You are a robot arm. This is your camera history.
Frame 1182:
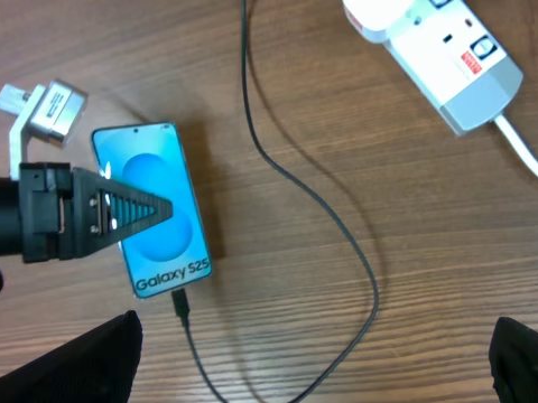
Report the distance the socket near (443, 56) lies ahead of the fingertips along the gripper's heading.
24.0 centimetres.

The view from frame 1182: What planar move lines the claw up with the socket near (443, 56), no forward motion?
Right 10.0 centimetres / up 5.6 centimetres.

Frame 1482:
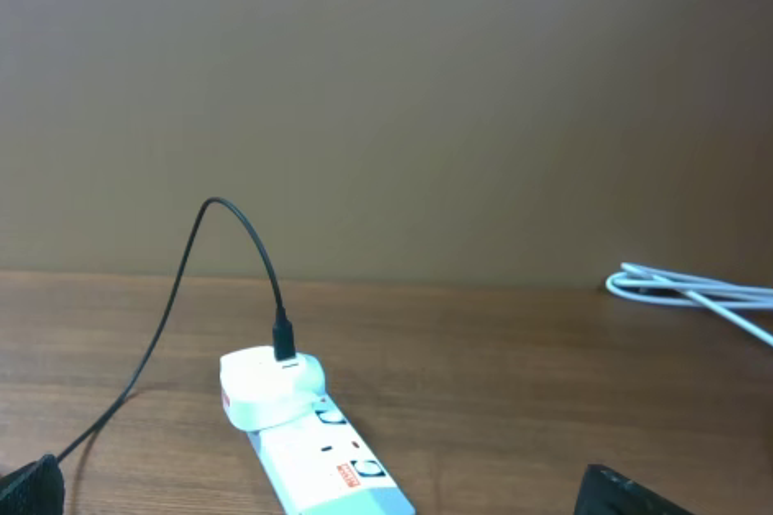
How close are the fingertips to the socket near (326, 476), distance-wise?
23.5 centimetres.

